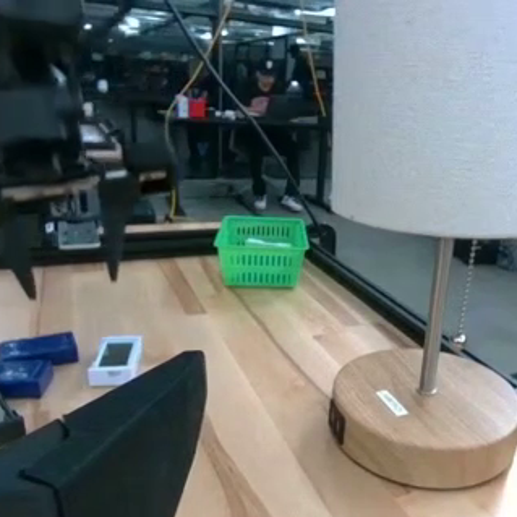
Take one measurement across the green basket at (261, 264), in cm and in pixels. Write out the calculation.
Actual size: about 10.5 cm
Edge pixels: (217, 251), (305, 251)
Size in pixels = 305 - 217 = 88 px
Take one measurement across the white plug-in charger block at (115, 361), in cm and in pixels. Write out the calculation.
Actual size: about 3.7 cm
Edge pixels: (94, 361), (140, 361)
Size in pixels = 140 - 94 = 46 px
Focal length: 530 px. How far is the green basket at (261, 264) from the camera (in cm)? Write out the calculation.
Depth = focal length * actual size / size in pixels = 530 * 10.5 / 88 = 63.2 cm
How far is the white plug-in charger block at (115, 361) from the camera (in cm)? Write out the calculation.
Depth = focal length * actual size / size in pixels = 530 * 3.7 / 46 = 42.6 cm
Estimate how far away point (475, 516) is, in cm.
32.3
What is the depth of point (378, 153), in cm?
28.1
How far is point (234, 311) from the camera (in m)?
0.587
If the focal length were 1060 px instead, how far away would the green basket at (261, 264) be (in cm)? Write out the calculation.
Depth = focal length * actual size / size in pixels = 1060 * 10.5 / 88 = 126.5 cm
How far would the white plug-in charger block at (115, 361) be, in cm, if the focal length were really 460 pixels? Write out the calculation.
Depth = focal length * actual size / size in pixels = 460 * 3.7 / 46 = 37.0 cm
